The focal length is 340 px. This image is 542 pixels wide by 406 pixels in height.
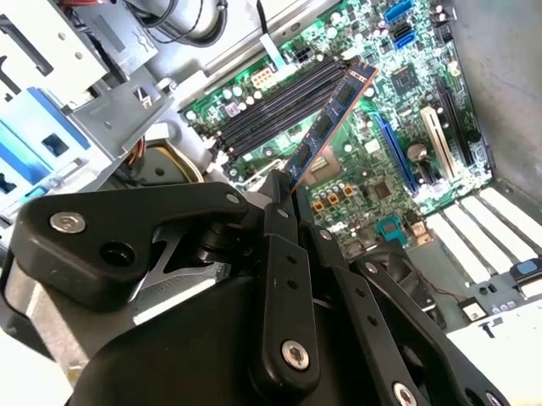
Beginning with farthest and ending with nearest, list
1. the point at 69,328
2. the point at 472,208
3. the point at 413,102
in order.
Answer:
the point at 472,208, the point at 413,102, the point at 69,328

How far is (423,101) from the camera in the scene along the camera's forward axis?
324mm

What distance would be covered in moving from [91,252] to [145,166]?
1.032ft

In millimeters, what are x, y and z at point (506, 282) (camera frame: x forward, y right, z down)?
(281, 200, 68)

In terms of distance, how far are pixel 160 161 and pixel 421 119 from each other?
27.3cm

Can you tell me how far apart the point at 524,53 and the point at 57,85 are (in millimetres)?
289

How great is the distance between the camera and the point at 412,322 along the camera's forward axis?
0.10 m

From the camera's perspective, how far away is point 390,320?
0.327 ft

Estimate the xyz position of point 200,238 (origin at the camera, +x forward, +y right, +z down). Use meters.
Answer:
(0.105, -0.022, 0.011)

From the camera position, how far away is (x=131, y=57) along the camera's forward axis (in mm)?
259

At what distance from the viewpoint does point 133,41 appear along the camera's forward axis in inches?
9.97

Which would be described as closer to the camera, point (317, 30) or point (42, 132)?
point (42, 132)

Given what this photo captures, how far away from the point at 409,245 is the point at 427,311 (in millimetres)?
109

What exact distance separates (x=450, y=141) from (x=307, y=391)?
349 millimetres

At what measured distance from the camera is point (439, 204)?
385mm

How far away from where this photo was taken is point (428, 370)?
0.282 feet

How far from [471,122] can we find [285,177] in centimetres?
27.7

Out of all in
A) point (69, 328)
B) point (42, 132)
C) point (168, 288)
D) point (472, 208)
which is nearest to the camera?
point (69, 328)

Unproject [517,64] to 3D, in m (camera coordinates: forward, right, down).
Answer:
(0.236, 0.176, -0.098)

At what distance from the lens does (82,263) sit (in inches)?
2.54

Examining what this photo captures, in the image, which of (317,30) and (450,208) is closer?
(317,30)

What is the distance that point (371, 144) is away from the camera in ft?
1.13

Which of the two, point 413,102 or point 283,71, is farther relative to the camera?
point 413,102
